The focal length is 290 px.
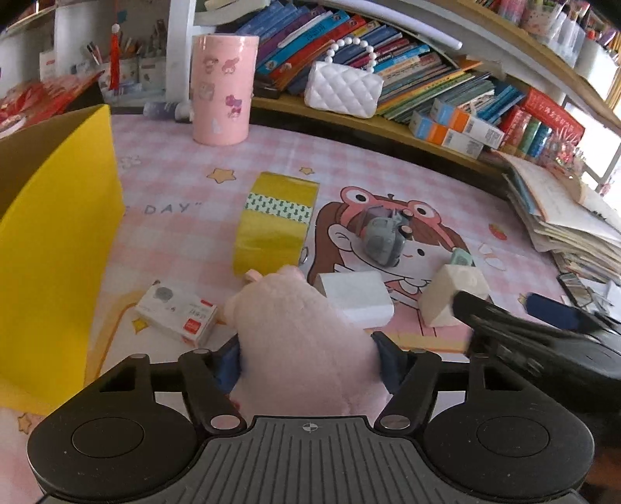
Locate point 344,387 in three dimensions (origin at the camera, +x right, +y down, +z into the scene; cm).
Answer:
(1.3, 4.9, 11.1)

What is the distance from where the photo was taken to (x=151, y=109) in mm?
396

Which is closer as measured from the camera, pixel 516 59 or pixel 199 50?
pixel 199 50

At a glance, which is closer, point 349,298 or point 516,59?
point 349,298

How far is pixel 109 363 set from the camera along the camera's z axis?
0.513 ft

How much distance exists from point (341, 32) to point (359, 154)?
0.24 metres

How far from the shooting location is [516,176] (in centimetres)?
35.8

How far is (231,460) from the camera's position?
0.154 feet

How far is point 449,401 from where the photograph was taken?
0.607 feet

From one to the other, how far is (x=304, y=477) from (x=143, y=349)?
173 millimetres

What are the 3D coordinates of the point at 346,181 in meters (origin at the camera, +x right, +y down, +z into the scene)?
(0.046, -0.114, 0.370)

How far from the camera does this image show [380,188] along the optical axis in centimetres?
37.8

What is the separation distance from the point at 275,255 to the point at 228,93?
0.892 ft

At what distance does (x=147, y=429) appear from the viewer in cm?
5.1

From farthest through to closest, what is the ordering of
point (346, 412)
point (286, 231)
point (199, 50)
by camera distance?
1. point (199, 50)
2. point (286, 231)
3. point (346, 412)

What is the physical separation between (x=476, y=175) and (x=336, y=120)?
0.993 feet

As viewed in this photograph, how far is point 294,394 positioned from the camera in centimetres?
10.9

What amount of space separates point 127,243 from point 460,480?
0.28m

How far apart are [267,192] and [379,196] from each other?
21.9 cm

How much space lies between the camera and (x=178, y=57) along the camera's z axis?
36.0cm

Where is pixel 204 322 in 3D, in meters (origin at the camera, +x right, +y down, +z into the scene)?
(-0.071, 0.036, 0.181)

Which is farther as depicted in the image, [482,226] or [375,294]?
[482,226]

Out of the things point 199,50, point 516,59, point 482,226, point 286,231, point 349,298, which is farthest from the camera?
point 516,59
